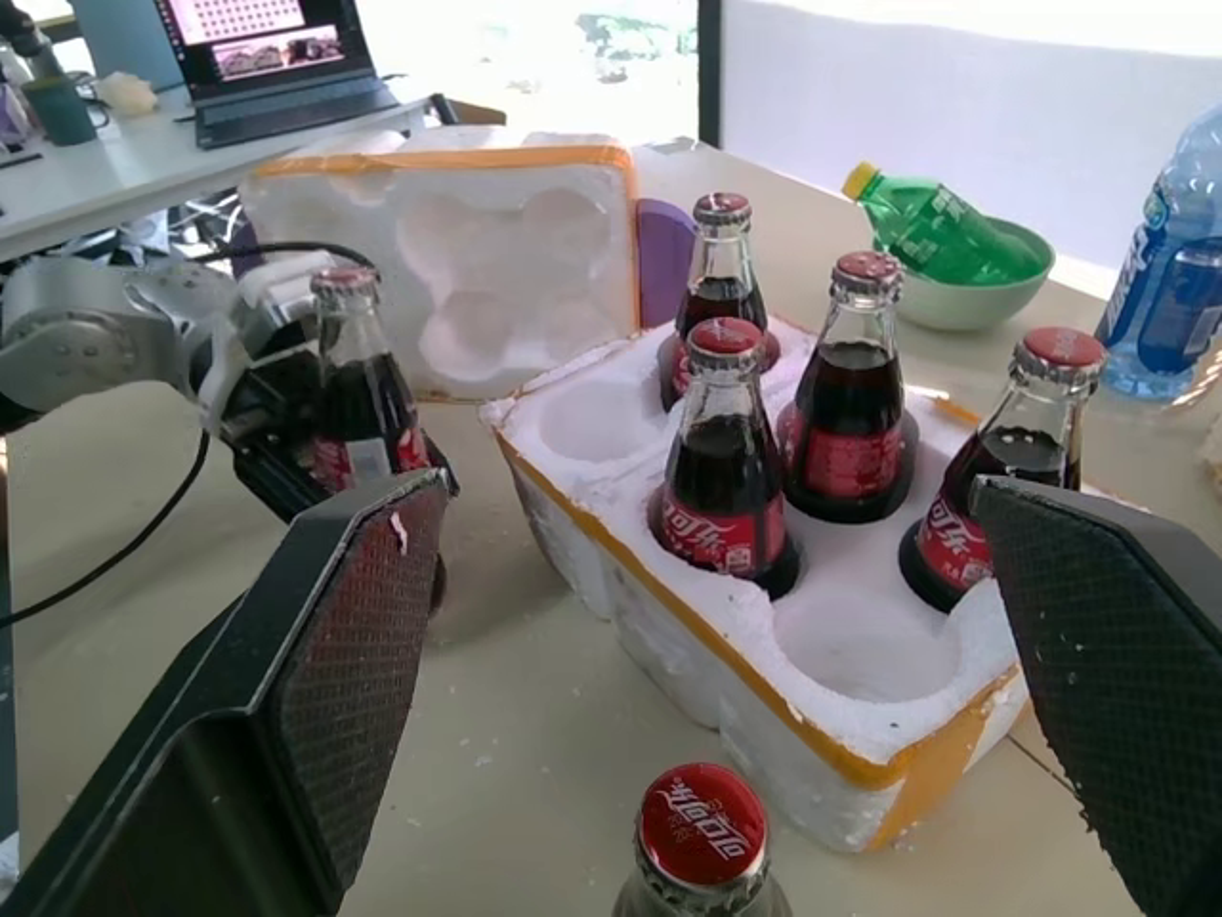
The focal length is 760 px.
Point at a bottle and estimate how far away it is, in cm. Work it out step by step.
Pixel: (1028, 440)
Opposite edges: (935, 607), (1093, 341)
Size in pixels = √((1093 − 935)² + (607 − 341)²) = 309 px
Actual size ≈ 11.4 cm
Depth = focal length × actual size / size in pixels = 760 × 11.4 / 309 = 28.0 cm
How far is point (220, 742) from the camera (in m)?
0.056
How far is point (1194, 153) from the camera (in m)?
0.428
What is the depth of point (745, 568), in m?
0.300
